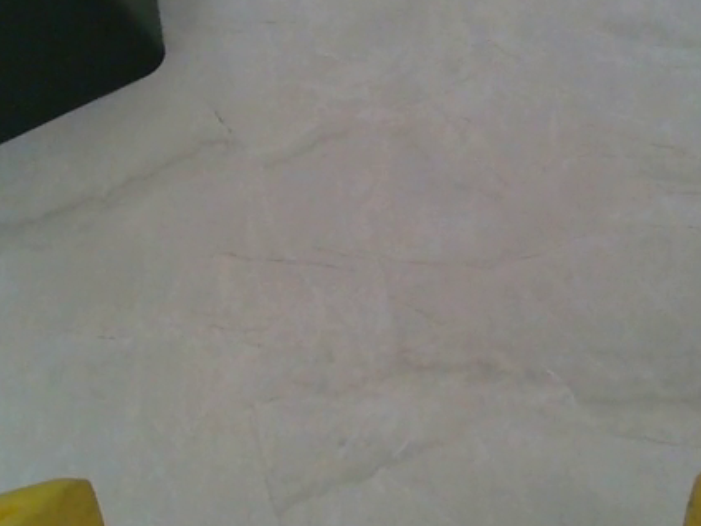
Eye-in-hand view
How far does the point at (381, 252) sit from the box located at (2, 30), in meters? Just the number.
0.201
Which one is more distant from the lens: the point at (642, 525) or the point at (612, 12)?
point at (612, 12)
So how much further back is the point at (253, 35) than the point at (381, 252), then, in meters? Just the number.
0.071
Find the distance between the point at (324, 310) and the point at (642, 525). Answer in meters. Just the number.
0.134
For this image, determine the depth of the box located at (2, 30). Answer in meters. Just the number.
0.300
